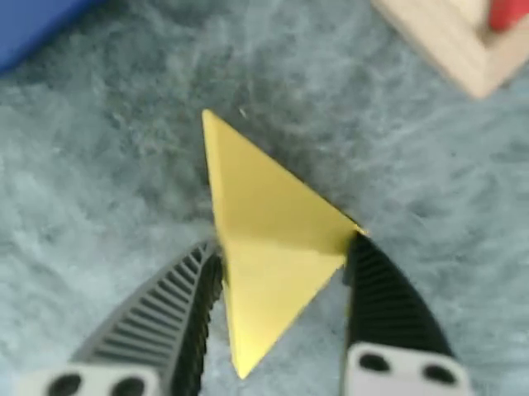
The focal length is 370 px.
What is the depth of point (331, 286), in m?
0.138
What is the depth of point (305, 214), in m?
0.116
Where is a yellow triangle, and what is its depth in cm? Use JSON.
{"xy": [283, 238], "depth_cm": 11.8}
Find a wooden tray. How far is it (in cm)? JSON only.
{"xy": [449, 30], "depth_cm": 9.2}
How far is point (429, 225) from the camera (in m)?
0.127
